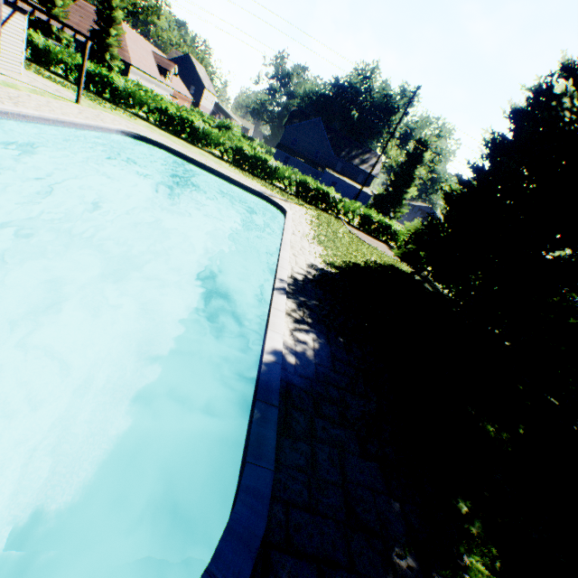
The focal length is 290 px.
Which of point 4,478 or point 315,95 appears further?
point 315,95

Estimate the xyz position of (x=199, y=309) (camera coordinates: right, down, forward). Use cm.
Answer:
(-279, 63, 898)

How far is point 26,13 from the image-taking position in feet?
47.1

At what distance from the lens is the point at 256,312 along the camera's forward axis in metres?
8.77

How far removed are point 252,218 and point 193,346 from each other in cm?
1322

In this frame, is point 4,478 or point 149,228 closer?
point 4,478

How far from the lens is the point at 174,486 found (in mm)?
4363

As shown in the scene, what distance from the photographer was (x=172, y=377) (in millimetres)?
6156

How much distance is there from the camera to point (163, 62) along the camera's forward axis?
159ft

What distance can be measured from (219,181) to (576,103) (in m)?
16.7

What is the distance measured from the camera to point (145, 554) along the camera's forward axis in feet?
11.7

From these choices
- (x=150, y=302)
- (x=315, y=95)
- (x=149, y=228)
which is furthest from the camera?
(x=315, y=95)

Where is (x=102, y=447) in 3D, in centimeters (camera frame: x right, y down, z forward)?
(-282, 240, 438)

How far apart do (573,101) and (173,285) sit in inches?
582

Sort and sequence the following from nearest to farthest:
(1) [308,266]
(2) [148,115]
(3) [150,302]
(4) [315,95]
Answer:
(3) [150,302]
(1) [308,266]
(2) [148,115]
(4) [315,95]

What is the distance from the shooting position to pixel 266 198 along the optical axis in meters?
18.4

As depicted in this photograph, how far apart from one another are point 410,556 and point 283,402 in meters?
1.99

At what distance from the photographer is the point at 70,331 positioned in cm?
599

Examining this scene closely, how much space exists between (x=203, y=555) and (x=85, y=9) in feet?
201

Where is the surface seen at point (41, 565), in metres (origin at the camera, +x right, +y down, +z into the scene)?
(-2.66, 2.98, 3.11)

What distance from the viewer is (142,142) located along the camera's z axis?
658 inches

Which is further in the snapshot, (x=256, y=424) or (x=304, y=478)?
(x=256, y=424)

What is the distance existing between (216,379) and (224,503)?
11.9 ft
